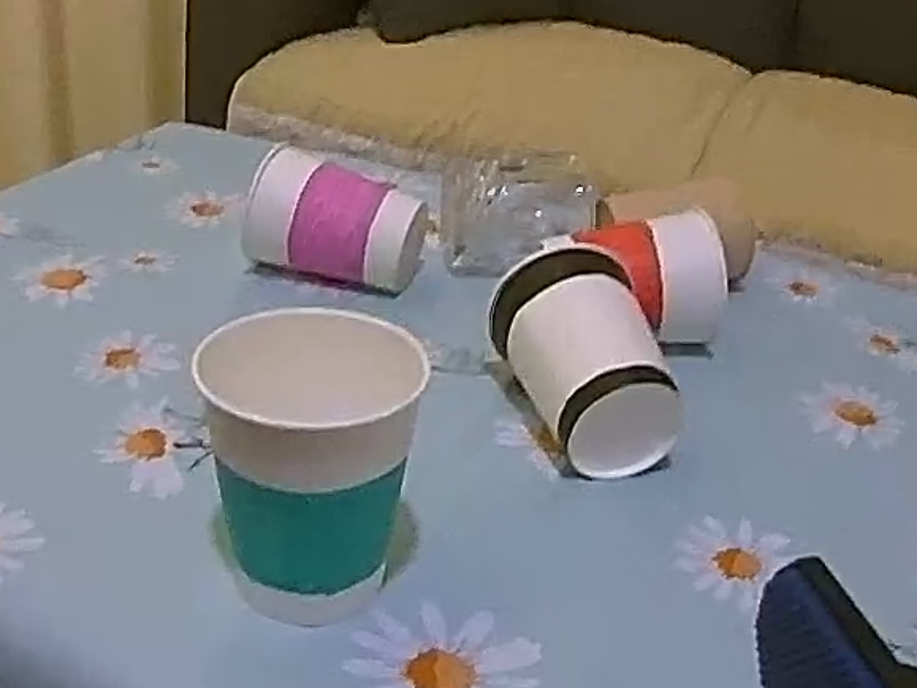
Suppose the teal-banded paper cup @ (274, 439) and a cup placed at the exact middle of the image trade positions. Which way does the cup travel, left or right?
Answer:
left
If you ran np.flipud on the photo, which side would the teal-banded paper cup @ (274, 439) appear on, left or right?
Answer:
left
